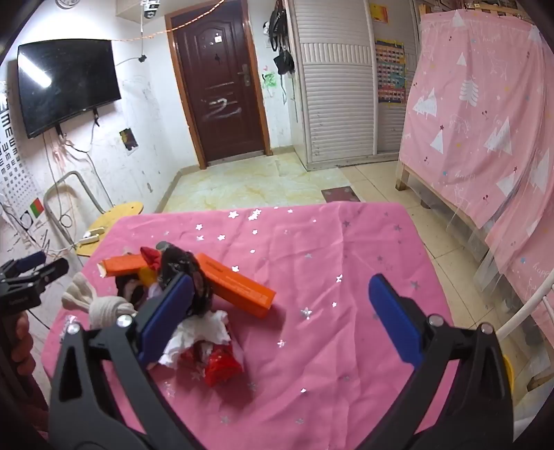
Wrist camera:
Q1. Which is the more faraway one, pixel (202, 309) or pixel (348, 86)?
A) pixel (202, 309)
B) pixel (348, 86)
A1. B

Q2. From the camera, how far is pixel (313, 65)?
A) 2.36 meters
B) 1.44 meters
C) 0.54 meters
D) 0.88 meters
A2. B

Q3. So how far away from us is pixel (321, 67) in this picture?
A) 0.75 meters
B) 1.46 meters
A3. B

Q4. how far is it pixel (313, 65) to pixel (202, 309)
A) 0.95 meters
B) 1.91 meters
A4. B

